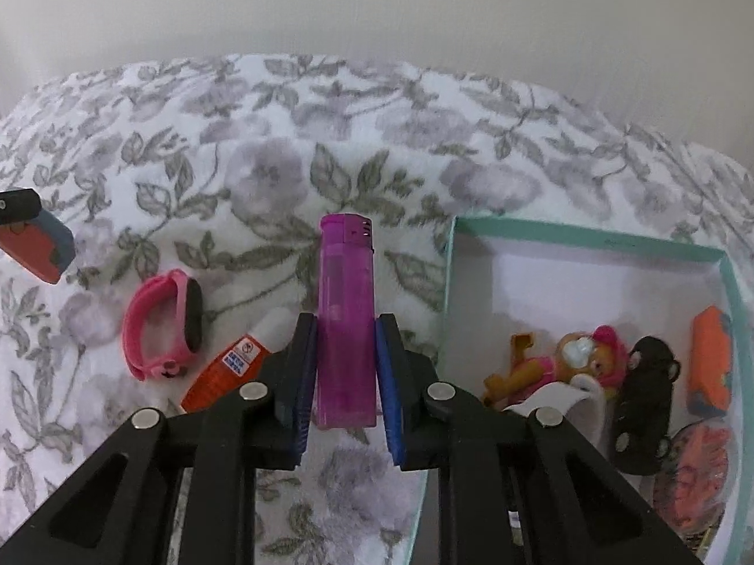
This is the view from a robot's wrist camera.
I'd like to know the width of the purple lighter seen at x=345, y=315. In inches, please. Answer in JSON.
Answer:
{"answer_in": 0.8}
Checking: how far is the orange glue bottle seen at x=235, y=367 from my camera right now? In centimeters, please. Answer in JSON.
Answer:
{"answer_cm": 15.5}
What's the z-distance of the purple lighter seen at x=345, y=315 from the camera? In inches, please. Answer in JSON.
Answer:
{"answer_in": 4.7}
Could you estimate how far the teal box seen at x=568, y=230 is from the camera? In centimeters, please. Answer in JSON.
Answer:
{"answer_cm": 17.3}
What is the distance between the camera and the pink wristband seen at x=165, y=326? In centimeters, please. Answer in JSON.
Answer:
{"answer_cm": 18.9}
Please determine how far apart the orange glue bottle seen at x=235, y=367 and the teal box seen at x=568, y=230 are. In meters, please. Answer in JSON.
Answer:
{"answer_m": 0.190}
